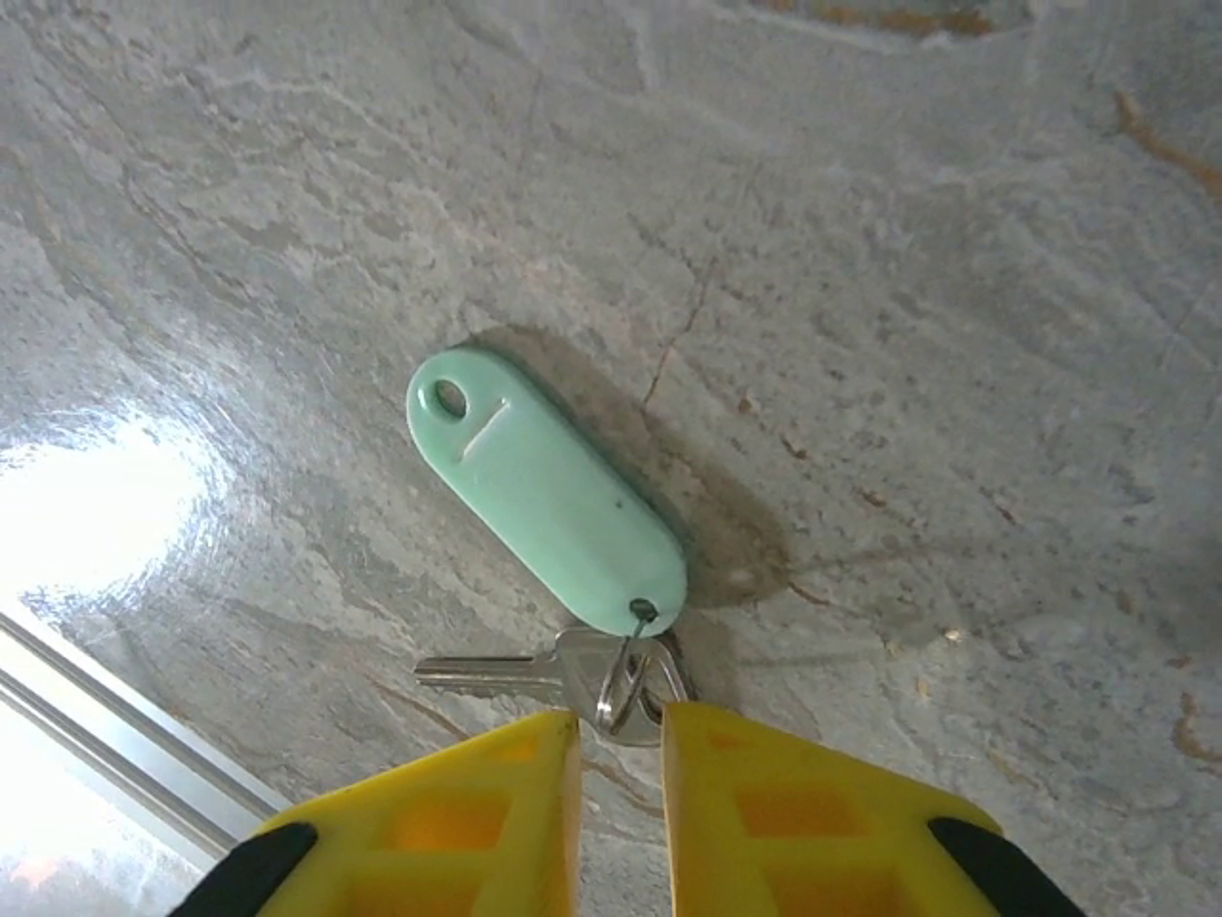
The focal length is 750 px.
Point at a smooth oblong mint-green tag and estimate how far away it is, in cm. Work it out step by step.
Location: (489, 430)
Edges: (423, 365), (671, 621)
Size in pixels = sqrt((671 - 423)^2 + (621 - 365)^2) = 356 px
Actual size ≈ 4.9 cm
Depth = focal length * actual size / size in pixels = 750 * 4.9 / 356 = 10.3 cm
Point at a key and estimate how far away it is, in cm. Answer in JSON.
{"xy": [562, 677], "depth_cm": 12.0}
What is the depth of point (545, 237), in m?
0.088
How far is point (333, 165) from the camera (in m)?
0.094
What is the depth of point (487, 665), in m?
0.126
